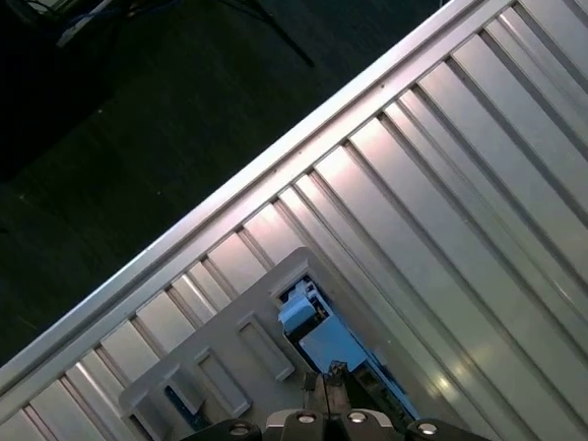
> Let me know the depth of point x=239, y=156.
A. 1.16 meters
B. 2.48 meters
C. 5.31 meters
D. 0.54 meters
A.
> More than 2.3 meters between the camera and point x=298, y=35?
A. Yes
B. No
B.
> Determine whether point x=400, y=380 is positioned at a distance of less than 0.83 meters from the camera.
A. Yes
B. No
A.
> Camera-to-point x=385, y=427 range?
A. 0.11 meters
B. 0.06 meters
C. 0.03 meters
A.
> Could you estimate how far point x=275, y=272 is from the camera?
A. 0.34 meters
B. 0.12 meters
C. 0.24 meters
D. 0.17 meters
A.
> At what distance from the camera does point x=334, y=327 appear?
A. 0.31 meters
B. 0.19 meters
B.
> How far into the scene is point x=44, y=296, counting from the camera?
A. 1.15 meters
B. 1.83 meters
A.
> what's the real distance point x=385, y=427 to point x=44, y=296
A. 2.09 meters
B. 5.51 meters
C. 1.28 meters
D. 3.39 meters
C.
